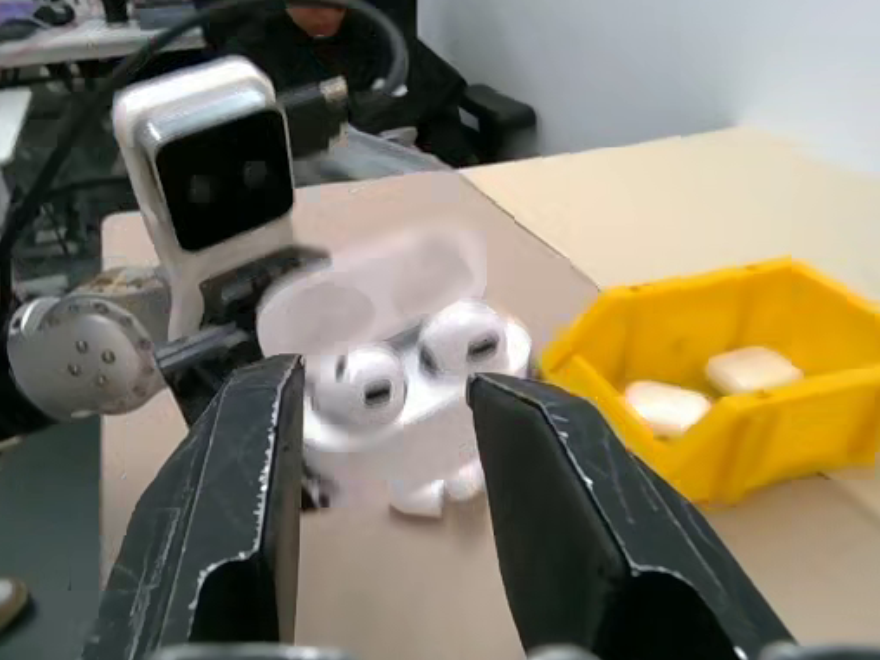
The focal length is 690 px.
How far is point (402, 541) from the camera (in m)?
0.337
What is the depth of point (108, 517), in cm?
36.3
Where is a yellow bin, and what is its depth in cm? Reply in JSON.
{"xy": [657, 331], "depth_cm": 39.8}
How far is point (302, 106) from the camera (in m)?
0.207
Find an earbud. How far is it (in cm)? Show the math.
Pixel: (357, 385)
Edge pixels: (350, 352), (367, 426)
Apparent span = √((367 − 350)² + (426 − 352)²) = 76 px
Real span ≈ 1.8 cm
Depth = focal length × real span ÷ apparent span = 690 × 1.8 ÷ 76 = 16.3 cm
